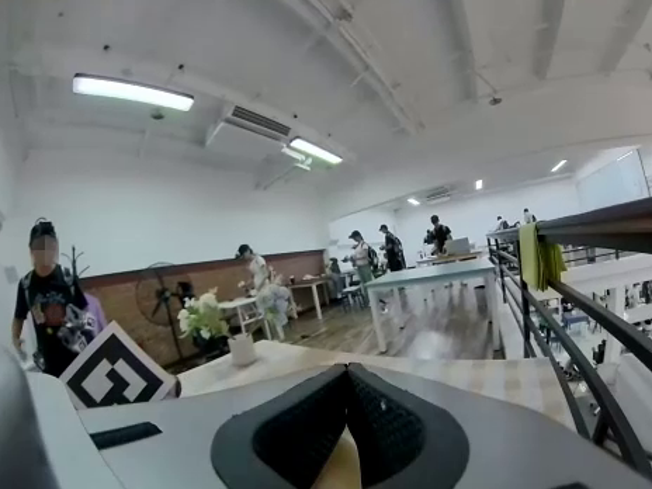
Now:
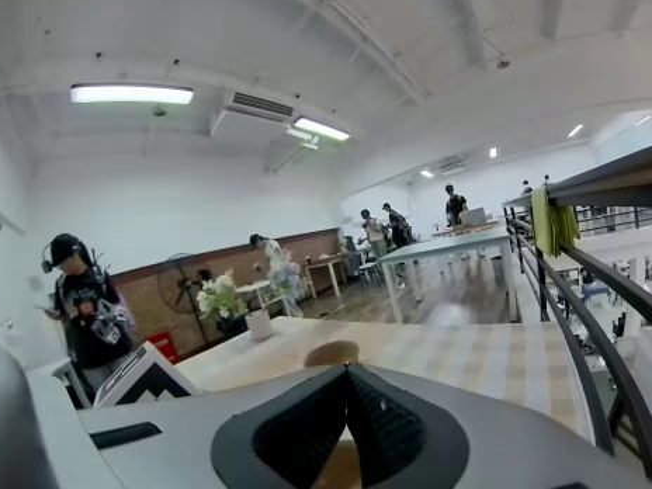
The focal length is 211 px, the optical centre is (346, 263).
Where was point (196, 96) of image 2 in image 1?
[195, 104]
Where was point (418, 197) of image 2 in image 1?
[403, 224]
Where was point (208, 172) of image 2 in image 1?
[199, 182]
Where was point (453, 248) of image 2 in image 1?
[439, 276]
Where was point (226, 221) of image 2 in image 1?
[212, 233]
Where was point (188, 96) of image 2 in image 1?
[189, 103]
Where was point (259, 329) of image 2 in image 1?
[241, 354]
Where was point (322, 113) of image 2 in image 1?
[318, 135]
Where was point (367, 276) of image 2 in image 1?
[350, 299]
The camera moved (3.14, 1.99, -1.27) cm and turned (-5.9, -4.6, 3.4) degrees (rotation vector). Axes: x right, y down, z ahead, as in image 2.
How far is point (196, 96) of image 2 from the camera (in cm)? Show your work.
Same point in image 1: (195, 104)
Lens distortion: too large to triangulate
Depth by eye: about 186.2 cm
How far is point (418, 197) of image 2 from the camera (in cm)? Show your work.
Same point in image 1: (403, 224)
Lens distortion: small
Without the rotation = (403, 224) rotated by (5.9, 4.6, -3.4) degrees = (420, 196)
Disparity in x = 420 - 418 = 2 px, too small to triangulate
Depth by eye: about 554.8 cm
